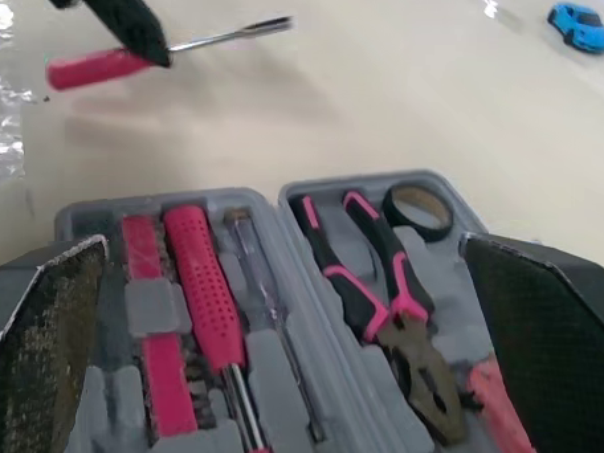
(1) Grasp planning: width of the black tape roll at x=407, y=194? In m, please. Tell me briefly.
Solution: Maybe 0.043 metres.
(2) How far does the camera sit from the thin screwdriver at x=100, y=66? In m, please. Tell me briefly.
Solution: That's 0.356 metres.
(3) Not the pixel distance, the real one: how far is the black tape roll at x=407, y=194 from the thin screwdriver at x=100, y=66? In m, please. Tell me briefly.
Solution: Estimated: 0.221 metres.
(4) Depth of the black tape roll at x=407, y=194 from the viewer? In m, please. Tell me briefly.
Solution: Roughly 0.312 metres from the viewpoint.
